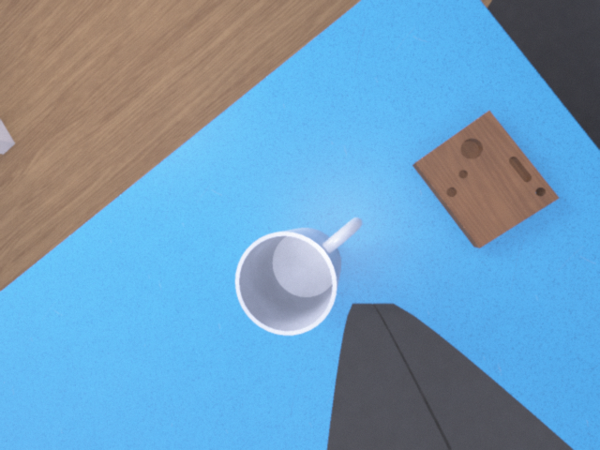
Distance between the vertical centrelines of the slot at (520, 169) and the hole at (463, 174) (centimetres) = 4.9
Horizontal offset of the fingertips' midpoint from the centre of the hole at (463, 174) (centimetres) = 12.4
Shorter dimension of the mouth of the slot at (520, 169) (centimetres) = 0.8
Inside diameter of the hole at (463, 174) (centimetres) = 0.8
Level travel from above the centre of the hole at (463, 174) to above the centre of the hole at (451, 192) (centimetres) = 2.0
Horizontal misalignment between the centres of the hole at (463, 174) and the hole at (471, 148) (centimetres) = 2.5
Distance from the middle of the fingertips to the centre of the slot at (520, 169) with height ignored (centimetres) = 16.7
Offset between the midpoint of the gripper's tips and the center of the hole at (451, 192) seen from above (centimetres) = 10.6
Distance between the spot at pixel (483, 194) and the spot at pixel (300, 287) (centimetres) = 20.4
